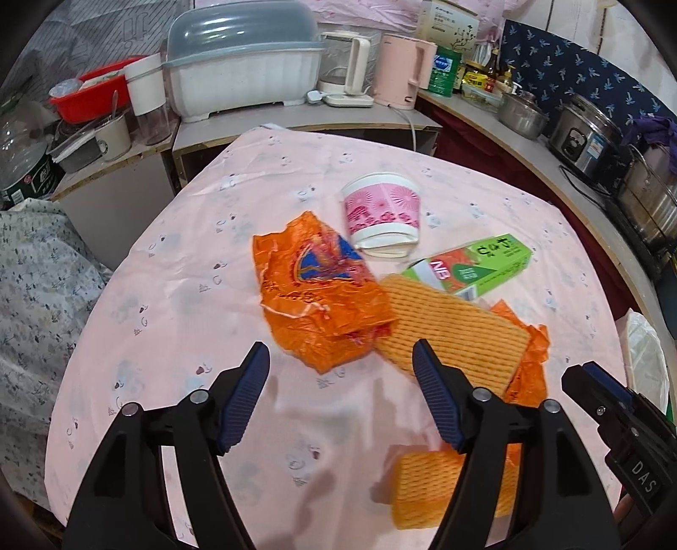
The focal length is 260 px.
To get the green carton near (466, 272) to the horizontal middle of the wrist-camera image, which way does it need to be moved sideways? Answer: Left
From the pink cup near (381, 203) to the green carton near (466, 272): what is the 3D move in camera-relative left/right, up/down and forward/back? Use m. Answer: 0.078 metres right, then 0.067 metres down, then 0.020 metres back
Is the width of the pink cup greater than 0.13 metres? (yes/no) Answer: No
